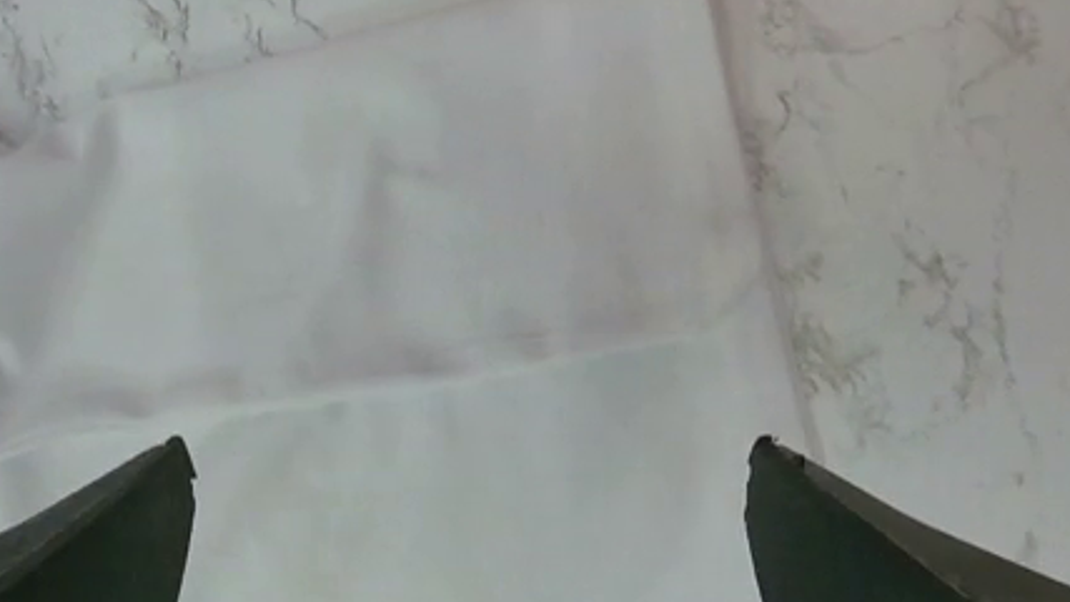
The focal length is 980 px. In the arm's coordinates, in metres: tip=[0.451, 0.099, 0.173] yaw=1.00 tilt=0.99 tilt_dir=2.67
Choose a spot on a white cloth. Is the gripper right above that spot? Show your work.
White cloth: pixel (429, 279)
Where the gripper would land: (546, 457)
Error right in the image ≈ -0.037 m
Error up in the image ≈ 0.057 m
Image right, in the arm's axes = (cos(yaw), sin(yaw)) = (cos(1.00), sin(1.00)) = (0.540, 0.841)
Image up, in the arm's axes = (-sin(yaw), cos(yaw)) = (-0.841, 0.540)
Move = error right × image right + error up × image up = -0.037 × (0.540, 0.841) + 0.057 × (-0.841, 0.540) = (-0.068, 0.000) m
New position = tip + move = (0.451, 0.099) + (-0.068, 0.000) = (0.383, 0.099) m
Length of the move = √((-0.068)² + 0.000²) = 0.068 m
Lined up (within 0.02 m)? 0.068 ≥ 0.02, so no
